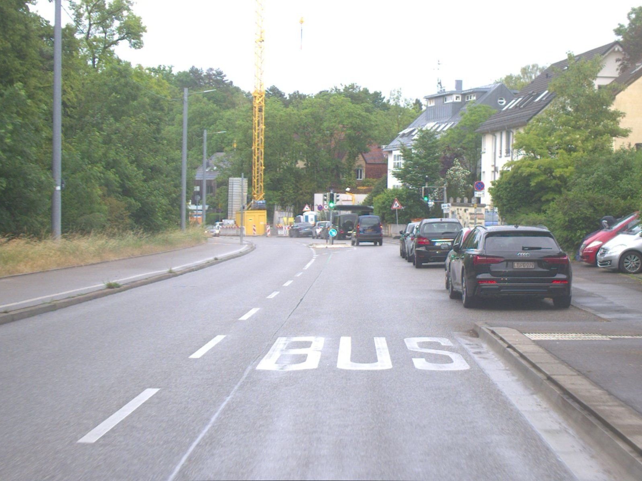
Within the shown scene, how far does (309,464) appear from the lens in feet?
27.9

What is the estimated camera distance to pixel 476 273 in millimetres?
24723

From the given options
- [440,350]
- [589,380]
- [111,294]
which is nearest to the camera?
[589,380]

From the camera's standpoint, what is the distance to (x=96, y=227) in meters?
52.1

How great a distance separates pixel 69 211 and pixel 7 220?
193 centimetres

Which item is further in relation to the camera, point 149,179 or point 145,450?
point 149,179

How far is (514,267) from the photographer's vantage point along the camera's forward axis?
2327 cm

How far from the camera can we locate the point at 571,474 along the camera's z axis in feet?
27.6

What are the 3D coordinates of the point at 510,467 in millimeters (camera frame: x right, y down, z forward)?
(1177, 1401, 8560)

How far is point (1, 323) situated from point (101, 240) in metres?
32.6

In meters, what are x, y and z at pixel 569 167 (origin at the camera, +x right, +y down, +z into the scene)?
(10.14, -2.95, 56.22)

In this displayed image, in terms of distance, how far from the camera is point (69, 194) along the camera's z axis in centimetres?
4289

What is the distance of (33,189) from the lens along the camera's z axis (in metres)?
41.6

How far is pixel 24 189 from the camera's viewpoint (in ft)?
138

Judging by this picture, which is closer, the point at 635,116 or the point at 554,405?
the point at 554,405

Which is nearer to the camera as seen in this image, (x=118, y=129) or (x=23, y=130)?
(x=23, y=130)

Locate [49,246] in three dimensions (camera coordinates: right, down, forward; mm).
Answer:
(-7452, 171, 37669)

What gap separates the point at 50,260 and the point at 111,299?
9.90 m

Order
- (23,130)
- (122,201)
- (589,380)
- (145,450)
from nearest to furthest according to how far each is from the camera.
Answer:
1. (145,450)
2. (589,380)
3. (23,130)
4. (122,201)

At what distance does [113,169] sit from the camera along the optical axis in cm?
5356

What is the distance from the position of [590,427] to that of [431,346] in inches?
290

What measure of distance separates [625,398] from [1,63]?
35137 mm

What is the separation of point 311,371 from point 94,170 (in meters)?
39.4
